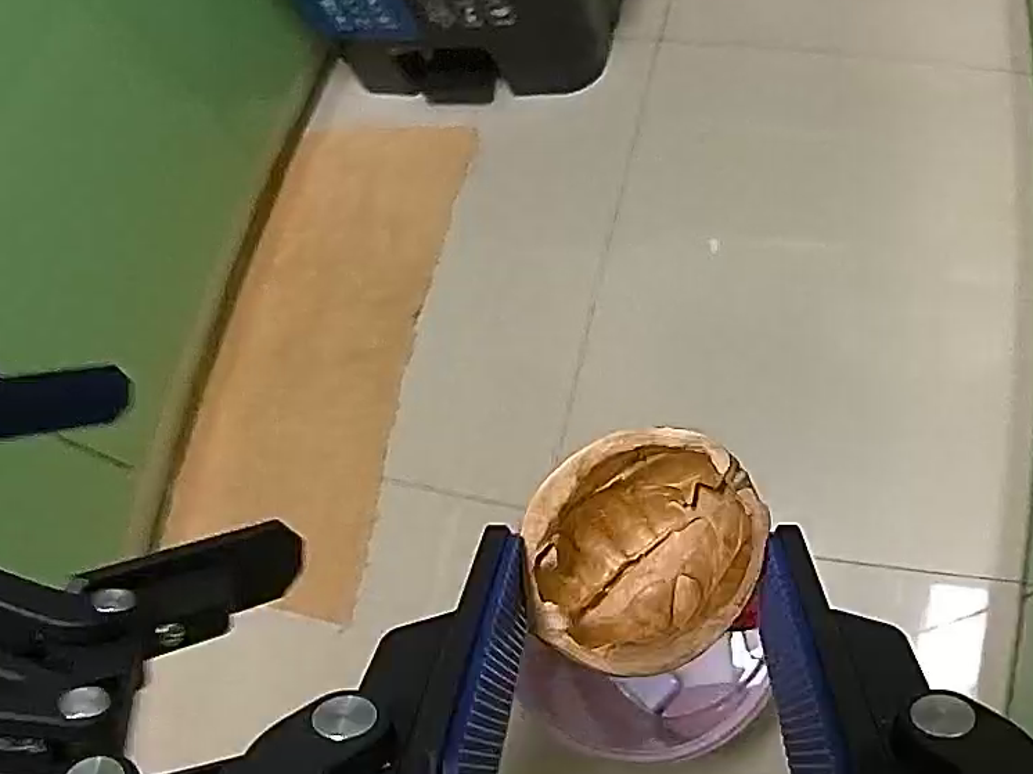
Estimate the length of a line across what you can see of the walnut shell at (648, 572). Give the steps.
Actual span: about 3.6 cm
Edges: (637, 431), (656, 673)
Span in pixels = sqrt((656 - 637)^2 + (673 - 431)^2) = 243 px
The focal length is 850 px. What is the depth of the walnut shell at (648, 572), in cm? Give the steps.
Depth = focal length * actual span / span in pixels = 850 * 3.6 / 243 = 12.6 cm
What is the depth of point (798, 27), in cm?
99.9
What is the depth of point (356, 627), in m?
0.81
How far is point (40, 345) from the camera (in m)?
0.68
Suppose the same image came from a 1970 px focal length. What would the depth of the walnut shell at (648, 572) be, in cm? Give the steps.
Depth = focal length * actual span / span in pixels = 1970 * 3.6 / 243 = 29.2 cm
